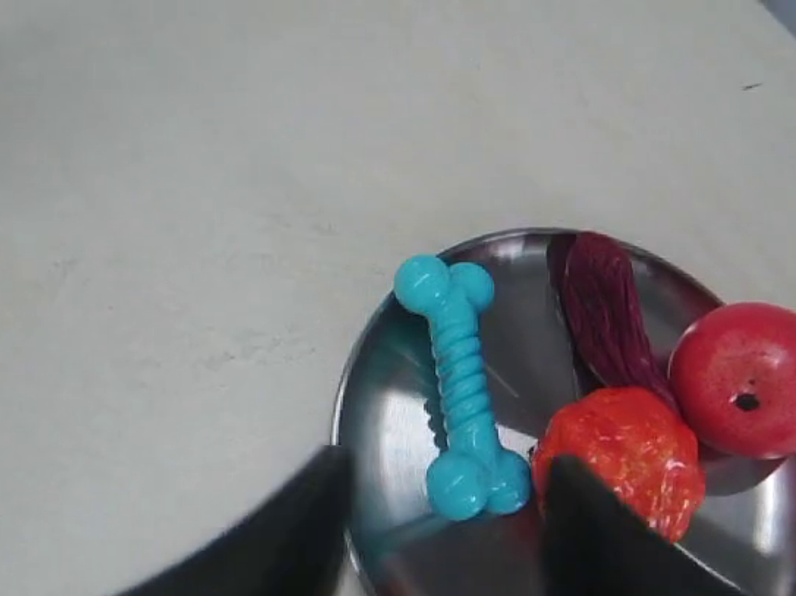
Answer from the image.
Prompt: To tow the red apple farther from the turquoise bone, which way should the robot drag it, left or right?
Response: right

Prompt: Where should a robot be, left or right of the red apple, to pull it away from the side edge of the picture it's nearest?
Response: left

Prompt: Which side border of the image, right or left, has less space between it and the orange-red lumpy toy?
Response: right

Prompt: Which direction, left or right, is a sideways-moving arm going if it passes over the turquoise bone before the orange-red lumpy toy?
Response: right

